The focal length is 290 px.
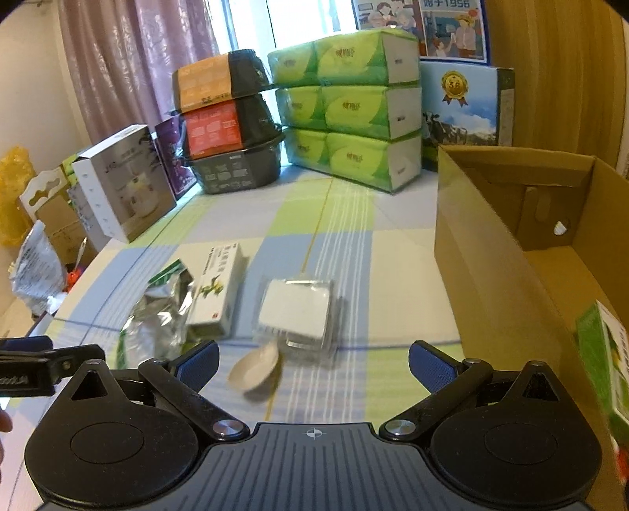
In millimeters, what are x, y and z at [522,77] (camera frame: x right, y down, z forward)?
(431, -402, 390)

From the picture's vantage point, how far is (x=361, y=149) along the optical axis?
1.381 ft

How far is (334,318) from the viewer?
10.90 inches

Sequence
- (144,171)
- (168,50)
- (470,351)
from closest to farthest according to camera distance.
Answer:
(470,351)
(144,171)
(168,50)

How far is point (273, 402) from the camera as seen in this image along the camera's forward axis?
0.221 meters

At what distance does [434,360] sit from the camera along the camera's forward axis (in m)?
0.101

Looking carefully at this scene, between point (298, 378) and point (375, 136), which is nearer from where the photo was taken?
point (298, 378)

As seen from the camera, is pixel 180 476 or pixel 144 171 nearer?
pixel 180 476

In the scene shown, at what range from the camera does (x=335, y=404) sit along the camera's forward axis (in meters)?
0.212

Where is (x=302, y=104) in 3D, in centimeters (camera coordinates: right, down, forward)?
(-1.8, -29.5, 45.9)

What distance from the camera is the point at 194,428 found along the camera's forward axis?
5.7 centimetres

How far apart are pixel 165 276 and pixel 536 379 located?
0.337m

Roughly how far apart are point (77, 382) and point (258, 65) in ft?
1.700

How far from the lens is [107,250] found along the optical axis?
1.527ft

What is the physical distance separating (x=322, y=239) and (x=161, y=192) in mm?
346

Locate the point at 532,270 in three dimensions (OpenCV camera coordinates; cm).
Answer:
(9.7, -0.1, 10.4)

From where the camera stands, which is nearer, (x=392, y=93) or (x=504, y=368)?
(x=504, y=368)

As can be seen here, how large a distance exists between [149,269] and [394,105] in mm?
423

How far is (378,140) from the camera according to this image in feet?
1.272

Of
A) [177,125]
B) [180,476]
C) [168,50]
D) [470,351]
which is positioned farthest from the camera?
[168,50]

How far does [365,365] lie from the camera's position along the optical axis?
9.18 inches

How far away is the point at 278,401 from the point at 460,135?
0.447 m

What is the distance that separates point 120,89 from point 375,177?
5.346 ft
